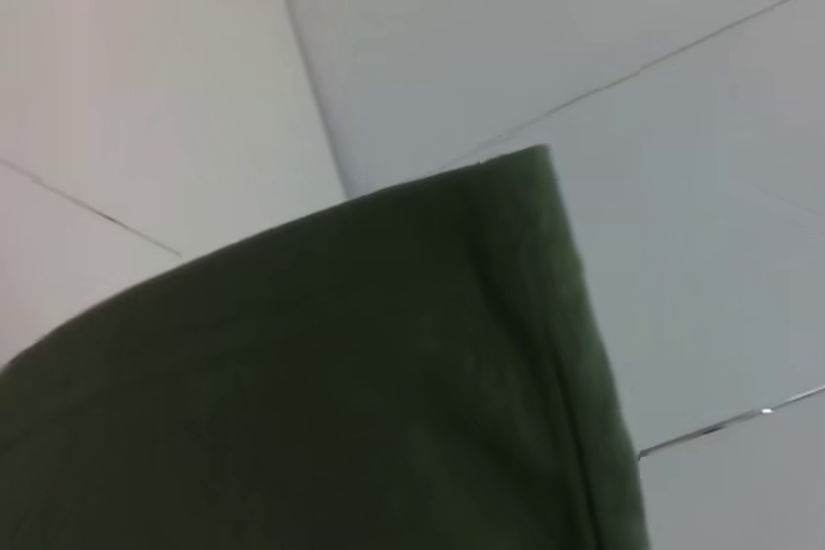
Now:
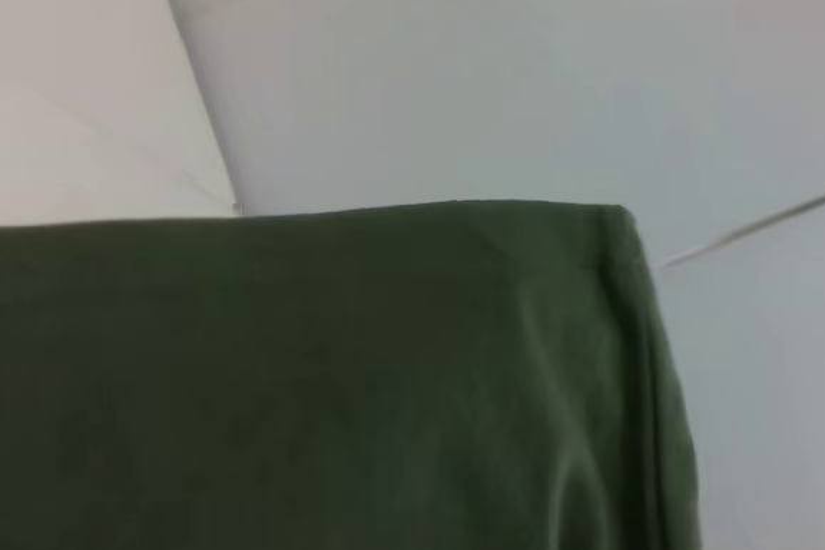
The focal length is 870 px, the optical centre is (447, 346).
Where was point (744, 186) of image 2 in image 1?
[811, 358]
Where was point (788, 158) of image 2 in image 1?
out of view
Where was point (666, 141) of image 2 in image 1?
[741, 318]
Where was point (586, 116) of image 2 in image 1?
[670, 297]
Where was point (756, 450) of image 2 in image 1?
out of view
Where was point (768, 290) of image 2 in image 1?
out of view
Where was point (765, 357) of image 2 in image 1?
out of view
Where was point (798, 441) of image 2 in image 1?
out of view
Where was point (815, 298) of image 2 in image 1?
out of view
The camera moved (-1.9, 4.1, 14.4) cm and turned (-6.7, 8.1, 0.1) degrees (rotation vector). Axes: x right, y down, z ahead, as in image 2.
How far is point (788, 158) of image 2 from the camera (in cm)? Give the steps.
In image 1: out of view, so can't triangulate
Depth by eye ≈ 69.6 cm
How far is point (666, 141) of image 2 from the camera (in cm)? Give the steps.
In image 1: (741, 318)
Lens distortion: small
Without the rotation = (741, 318) rotated by (6.7, -8.1, -0.1) degrees = (611, 218)
Disparity in y = 218 − 141 = 77 px
Pixels from centre = 218 − 346 = -128 px
Depth = (focal length × move down − pixels from centre × move ahead) / disparity = (870 × 4.1 − (-128) × 14.4) / 77 = (3567 − (-1843.2)) / 77 = 5410.2 / 77 = 70.3 cm
